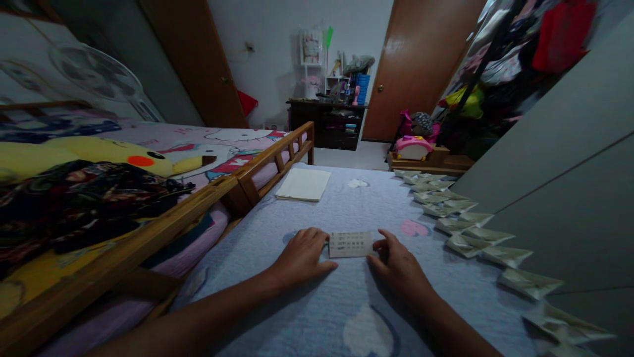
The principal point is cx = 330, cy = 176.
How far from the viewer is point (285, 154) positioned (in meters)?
0.793

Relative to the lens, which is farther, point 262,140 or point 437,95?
point 437,95

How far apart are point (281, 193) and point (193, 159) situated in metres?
0.585

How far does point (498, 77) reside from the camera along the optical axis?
44.20 inches

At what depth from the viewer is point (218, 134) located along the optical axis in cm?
117.1

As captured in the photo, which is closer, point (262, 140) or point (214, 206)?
point (214, 206)

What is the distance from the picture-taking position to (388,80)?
1902mm

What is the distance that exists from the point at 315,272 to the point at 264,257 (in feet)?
0.440

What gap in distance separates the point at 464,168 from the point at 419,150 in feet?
1.287

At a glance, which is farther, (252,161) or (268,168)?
(268,168)

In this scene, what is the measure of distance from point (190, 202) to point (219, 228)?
149mm

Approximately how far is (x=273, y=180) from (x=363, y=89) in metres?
1.713

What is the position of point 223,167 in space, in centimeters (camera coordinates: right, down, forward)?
(-52.9, -5.7, 76.0)

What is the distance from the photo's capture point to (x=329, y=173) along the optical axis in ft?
1.973

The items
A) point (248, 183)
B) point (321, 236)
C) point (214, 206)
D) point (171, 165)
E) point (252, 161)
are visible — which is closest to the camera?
point (321, 236)

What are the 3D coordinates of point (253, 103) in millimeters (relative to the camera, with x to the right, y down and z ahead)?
(-1133, -1417, 2269)

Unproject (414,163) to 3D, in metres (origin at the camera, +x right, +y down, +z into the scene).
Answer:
(0.671, -0.133, 1.220)

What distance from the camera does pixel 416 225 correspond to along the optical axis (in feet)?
1.341

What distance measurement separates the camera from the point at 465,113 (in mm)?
1474

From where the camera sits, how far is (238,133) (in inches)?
46.87

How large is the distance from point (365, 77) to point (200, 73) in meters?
2.120

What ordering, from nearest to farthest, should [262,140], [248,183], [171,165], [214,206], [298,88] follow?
[214,206] < [248,183] < [171,165] < [262,140] < [298,88]

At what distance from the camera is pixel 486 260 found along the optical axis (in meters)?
0.334
